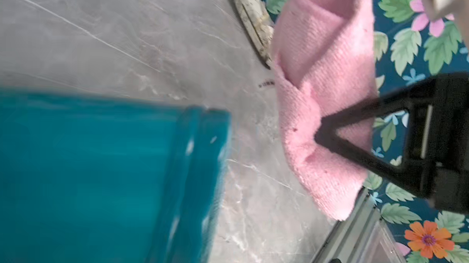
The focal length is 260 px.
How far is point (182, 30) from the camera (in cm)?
36.7
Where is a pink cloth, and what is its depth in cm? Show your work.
Pixel: (325, 58)
Opposite edges: (275, 86), (375, 81)
Apparent span = √((375 − 275)² + (86 − 81)²) = 100 px
Actual span ≈ 7.0 cm
Distance = focal length × actual span / apparent span = 260 × 7.0 / 100 = 18.2 cm
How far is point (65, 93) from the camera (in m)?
0.24
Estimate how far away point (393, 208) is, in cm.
58.5
